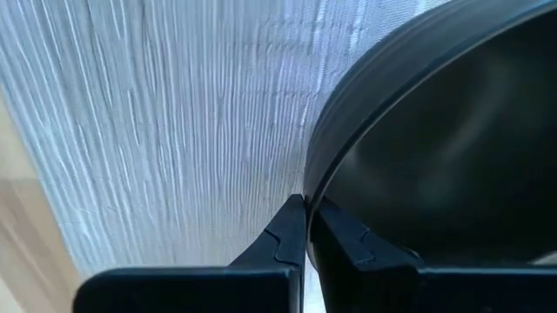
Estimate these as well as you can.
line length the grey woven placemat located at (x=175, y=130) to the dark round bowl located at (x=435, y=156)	12.6 cm
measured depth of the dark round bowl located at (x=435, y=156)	13.3 cm
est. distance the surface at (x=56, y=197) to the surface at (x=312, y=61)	14.9 cm
